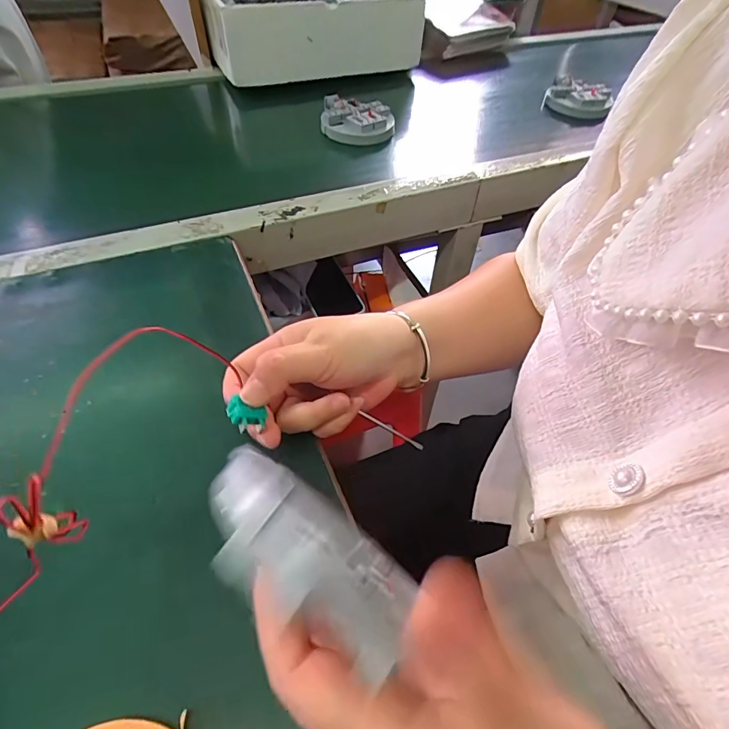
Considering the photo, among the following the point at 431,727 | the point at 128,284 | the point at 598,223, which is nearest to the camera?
the point at 431,727

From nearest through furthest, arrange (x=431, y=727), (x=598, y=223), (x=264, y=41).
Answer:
1. (x=431, y=727)
2. (x=598, y=223)
3. (x=264, y=41)

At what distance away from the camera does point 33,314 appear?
364 millimetres

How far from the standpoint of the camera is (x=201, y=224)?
45.6 cm

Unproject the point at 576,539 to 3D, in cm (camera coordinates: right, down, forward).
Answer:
(11.1, 9.1, 22.8)

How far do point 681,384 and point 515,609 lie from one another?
7.93 inches

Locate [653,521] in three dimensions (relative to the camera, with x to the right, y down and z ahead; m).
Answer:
(0.135, 0.073, 0.205)

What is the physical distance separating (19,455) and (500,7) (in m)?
1.108

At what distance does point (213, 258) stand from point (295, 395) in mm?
199

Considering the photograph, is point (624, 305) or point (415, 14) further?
point (415, 14)

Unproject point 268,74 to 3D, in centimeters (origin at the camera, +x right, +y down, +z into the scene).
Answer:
(-14.5, -43.9, 66.0)

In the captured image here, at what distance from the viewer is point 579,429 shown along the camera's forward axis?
24.4 cm

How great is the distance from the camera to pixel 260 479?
15.8 centimetres

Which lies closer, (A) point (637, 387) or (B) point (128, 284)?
(A) point (637, 387)

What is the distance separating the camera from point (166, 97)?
0.715 metres

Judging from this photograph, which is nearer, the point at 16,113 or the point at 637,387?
the point at 637,387

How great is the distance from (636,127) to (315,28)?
61.9 cm

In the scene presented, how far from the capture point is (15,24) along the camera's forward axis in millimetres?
766

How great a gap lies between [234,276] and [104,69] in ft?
6.843

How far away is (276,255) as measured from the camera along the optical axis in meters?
0.492

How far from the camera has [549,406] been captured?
26.1 centimetres

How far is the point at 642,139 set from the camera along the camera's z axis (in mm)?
224

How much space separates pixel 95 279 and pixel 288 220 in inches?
7.71
